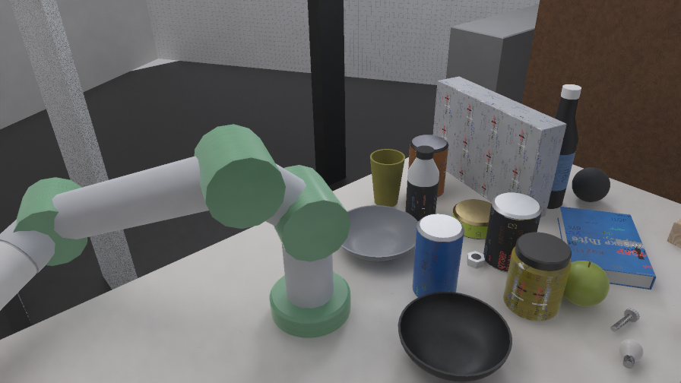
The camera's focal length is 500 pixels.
> How far does the jar at (537, 276) lie from the point of view of this shot (millimetres)? Reply in plain English.
The range from the camera to the jar at (537, 276) is 669 mm.
> Please tell me whether the bulb at (630, 352) or the point at (641, 123) is farther from the camera. Reply in plain English.
Between the bulb at (630, 352) and the point at (641, 123), the object deeper in the scene is the point at (641, 123).
> Tell me the distance from the viewpoint to the point at (265, 342). (in millimetres) Reply in plain English.
From where the picture was taken, the point at (265, 342) is about 690 mm away.
> Say the depth of the bolt at (628, 317). (in millimetres) Reply in plain English.
In camera coordinates, the bolt at (628, 317) has a depth of 700 mm.
> Estimate depth: the ball at (590, 185). (in millimetres) Reply in plain English.
From the lens, the ball at (590, 185) is about 940 mm away.
